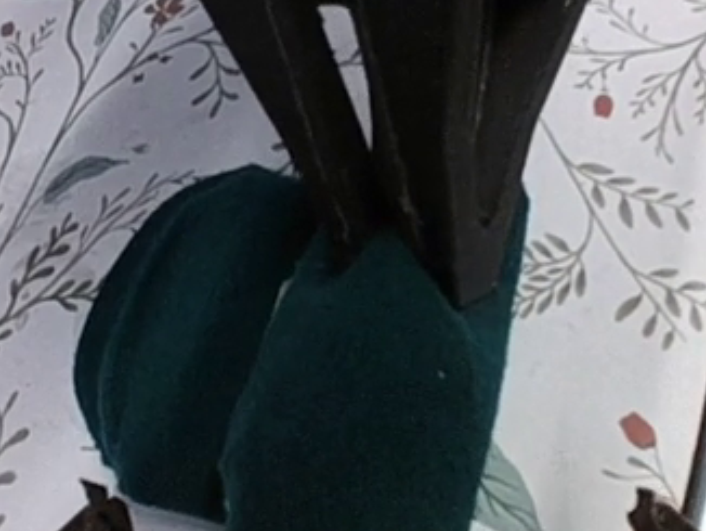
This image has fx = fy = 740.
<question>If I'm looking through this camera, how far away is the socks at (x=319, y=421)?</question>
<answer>Approximately 11.1 cm.</answer>
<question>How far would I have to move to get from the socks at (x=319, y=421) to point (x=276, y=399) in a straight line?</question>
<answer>Approximately 0.8 cm.</answer>
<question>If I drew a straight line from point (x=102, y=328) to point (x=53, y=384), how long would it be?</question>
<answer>Approximately 2.3 cm.</answer>
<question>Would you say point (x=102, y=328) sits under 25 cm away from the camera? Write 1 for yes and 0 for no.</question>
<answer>1</answer>
